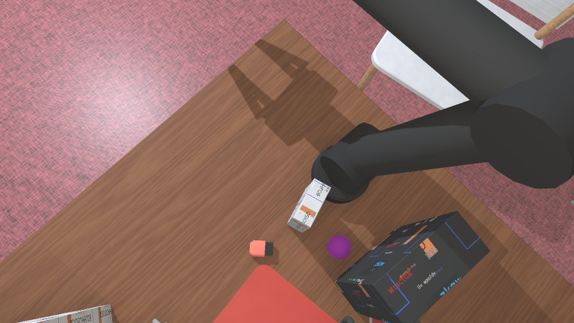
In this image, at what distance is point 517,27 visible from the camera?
53.82 inches

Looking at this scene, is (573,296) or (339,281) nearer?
(339,281)

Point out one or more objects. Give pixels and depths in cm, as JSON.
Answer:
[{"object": "ball", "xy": [339, 247], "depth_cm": 69.9}, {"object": "plug", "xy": [261, 248], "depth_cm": 70.8}, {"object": "box", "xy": [309, 206], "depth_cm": 66.0}]

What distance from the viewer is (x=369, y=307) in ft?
1.994

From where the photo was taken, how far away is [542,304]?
756 millimetres

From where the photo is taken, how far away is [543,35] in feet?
4.401

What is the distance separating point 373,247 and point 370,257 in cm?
6.5

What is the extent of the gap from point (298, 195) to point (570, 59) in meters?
0.507

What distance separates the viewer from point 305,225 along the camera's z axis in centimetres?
65.5

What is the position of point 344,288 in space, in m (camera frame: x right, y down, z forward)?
(0.090, 0.197, 0.670)

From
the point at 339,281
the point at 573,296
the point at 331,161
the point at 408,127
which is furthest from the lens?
the point at 573,296

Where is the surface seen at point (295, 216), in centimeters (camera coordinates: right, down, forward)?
(1.2, 8.4, 65.3)

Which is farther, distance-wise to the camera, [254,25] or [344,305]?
[254,25]

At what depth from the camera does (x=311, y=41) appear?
178.6cm

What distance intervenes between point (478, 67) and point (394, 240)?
0.403 metres

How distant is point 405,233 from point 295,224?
17.1cm

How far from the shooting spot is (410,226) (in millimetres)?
678

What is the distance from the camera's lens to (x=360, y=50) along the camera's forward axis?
1803mm
